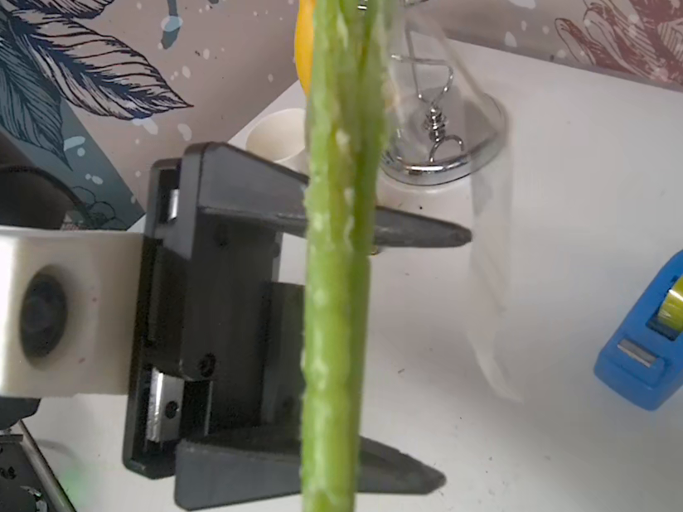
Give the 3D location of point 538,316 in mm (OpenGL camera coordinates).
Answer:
(173, -53, -498)

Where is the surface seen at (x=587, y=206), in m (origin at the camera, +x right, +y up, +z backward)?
(0.238, 0.042, -0.562)

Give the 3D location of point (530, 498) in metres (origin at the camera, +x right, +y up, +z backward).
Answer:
(0.139, -0.168, -0.401)

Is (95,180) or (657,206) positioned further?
(95,180)

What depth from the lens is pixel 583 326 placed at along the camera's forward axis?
48.1 cm

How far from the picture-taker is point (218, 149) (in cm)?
17.5

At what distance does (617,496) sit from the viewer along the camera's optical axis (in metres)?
0.388

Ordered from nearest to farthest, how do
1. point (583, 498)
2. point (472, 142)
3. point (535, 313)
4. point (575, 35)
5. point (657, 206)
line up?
point (583, 498) < point (535, 313) < point (657, 206) < point (472, 142) < point (575, 35)

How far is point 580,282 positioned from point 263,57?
58.1 cm

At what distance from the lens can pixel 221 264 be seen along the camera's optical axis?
0.611ft

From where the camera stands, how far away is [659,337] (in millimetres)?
422

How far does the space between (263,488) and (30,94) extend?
0.664m

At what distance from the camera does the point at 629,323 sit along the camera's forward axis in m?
0.437

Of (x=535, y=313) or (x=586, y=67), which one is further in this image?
(x=586, y=67)

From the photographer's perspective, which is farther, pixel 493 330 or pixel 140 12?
pixel 140 12

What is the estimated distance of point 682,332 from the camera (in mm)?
417

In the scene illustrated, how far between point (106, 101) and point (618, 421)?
0.677 meters

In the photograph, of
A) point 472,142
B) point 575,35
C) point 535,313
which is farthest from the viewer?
point 575,35

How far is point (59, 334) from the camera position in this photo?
12.8 cm

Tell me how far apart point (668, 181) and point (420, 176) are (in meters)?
0.240

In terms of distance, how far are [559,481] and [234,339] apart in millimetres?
314

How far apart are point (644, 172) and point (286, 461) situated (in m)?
0.532

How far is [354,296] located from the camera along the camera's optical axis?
0.074 metres
